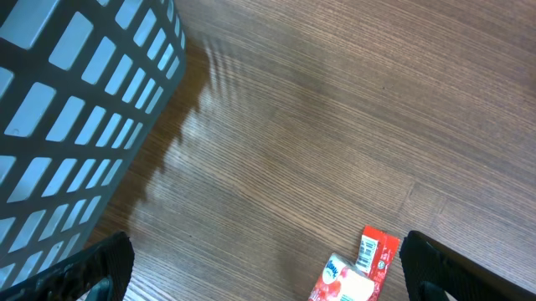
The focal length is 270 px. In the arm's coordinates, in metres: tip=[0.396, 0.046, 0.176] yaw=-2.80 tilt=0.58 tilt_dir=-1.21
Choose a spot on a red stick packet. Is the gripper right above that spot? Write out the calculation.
Red stick packet: at (378, 249)
Going straight down, the gripper lands at: (269, 206)
Gap right in the picture ≈ 0.110 m
Gap up in the picture ≈ -0.041 m
Picture right, in the arm's axes = (cos(yaw), sin(yaw)) = (cos(-2.80), sin(-2.80)) = (-0.942, -0.335)
Picture up, in the arm's axes = (-sin(yaw), cos(yaw)) = (0.335, -0.942)
Move = gap right × picture right + gap up × picture up = 0.110 × (-0.942, -0.335) + (-0.041) × (0.335, -0.942) = (-0.117, 0.002) m
Goal = tip + move = (0.396, 0.046) + (-0.117, 0.002) = (0.279, 0.048) m
Distance to move = √((-0.117)² + 0.002²) = 0.117 m
Lined up (within 0.02 m)? 0.117 ≥ 0.02, so no
